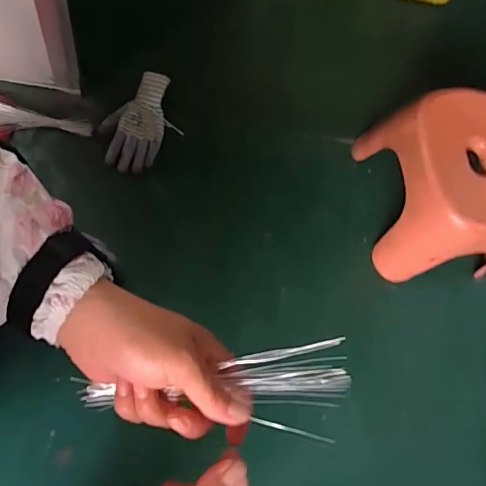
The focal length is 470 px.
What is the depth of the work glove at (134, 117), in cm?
89.1
